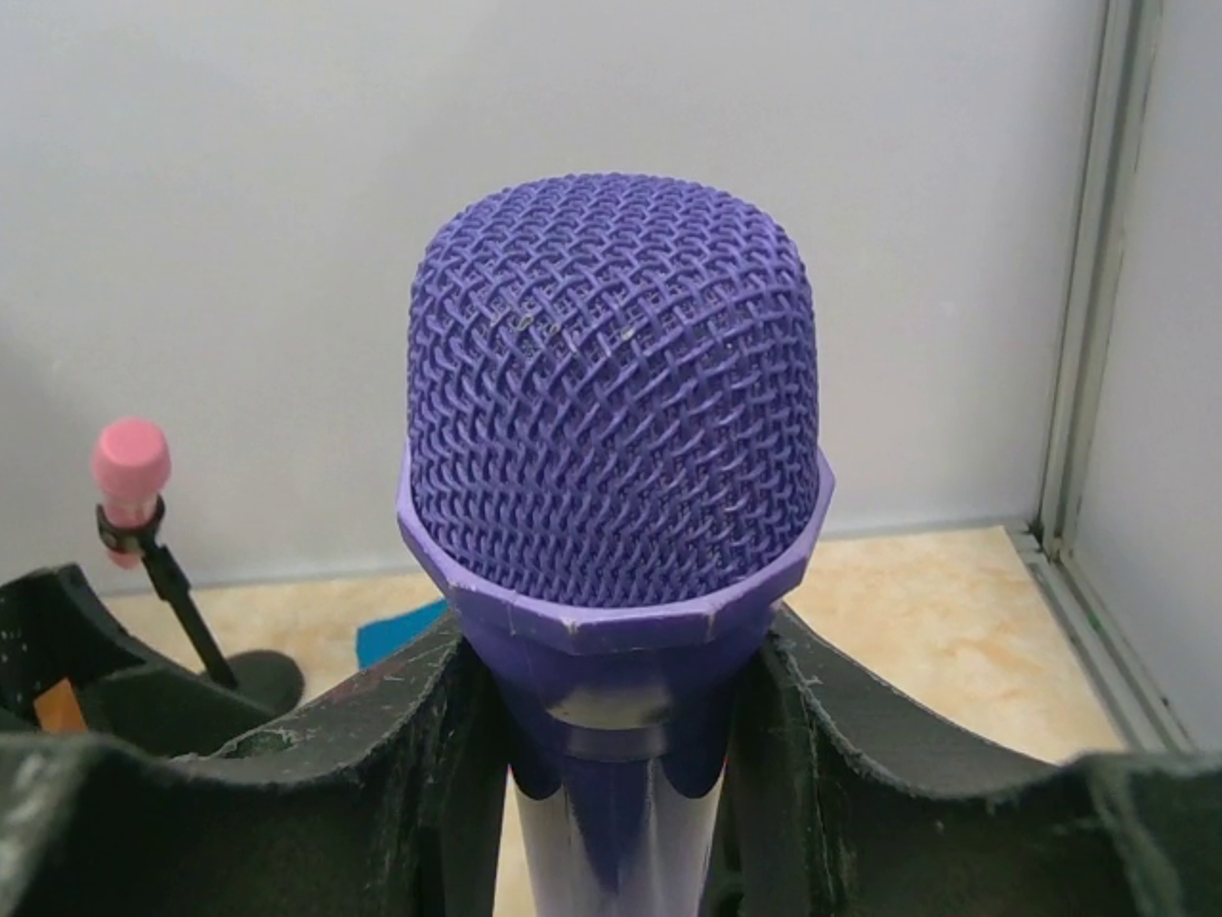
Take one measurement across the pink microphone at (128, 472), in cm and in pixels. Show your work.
Actual size ~ 4.9 cm
Edges: (95, 481), (169, 462)
Apparent size = sqrt((169 - 95)**2 + (481 - 462)**2) = 76 px
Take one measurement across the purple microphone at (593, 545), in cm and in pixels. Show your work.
Actual size ~ 4.3 cm
Edges: (409, 545), (812, 545)
Apparent size = 812 - 409 = 403 px
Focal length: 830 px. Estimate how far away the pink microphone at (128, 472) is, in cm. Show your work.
Distance = focal length * actual size / apparent size = 830 * 4.9 / 76 = 53.5 cm
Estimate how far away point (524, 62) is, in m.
0.639
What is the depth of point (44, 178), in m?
0.697
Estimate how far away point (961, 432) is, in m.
0.786
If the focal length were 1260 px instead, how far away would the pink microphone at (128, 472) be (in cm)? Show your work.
Distance = focal length * actual size / apparent size = 1260 * 4.9 / 76 = 81.2 cm
